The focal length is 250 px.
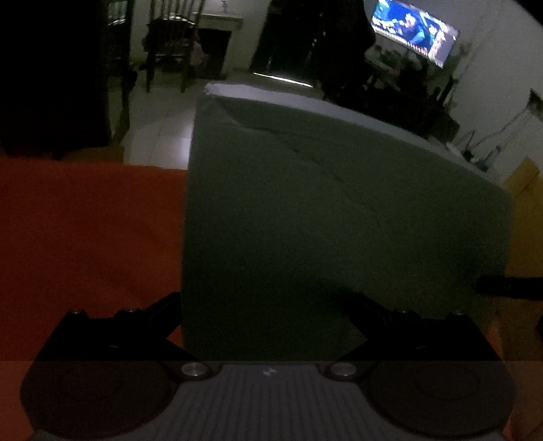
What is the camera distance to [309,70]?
257.9 cm

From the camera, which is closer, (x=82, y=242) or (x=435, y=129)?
(x=82, y=242)

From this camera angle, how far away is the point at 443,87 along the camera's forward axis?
118.7cm

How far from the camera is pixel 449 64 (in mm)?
1071

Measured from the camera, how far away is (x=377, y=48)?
5.496ft

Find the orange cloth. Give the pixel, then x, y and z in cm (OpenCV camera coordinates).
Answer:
(85, 230), at (-38.5, -0.8, 42.5)

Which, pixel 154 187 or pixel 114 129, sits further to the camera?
pixel 114 129

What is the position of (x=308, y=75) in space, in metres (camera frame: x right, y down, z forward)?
(0.476, -1.952, 2.637)

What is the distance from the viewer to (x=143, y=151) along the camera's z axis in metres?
1.311

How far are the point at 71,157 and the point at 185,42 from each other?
1458mm

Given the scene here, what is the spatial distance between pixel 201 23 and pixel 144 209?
95.22 inches

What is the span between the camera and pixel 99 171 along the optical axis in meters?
0.520

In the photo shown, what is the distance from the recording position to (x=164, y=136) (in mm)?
1439

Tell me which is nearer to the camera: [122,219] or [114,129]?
[122,219]

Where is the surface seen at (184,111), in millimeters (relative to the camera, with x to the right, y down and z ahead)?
(-647, -938, 1683)

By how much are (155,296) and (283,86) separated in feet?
9.086

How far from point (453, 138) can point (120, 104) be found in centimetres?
207.4

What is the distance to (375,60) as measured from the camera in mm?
1540
